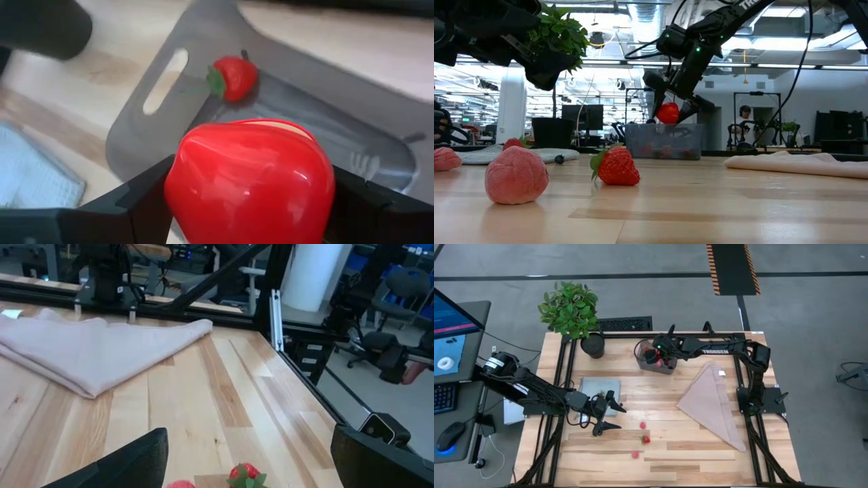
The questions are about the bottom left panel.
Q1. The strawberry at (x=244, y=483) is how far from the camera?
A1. 24.5 cm

